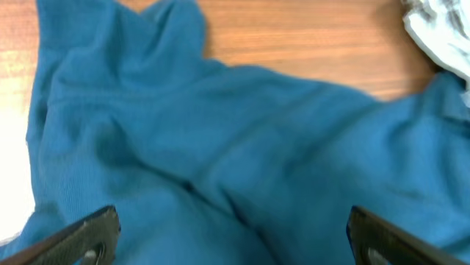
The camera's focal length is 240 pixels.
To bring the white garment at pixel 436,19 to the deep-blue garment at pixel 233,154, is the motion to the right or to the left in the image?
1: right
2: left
2
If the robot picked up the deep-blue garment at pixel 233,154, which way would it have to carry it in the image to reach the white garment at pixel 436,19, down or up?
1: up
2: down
1
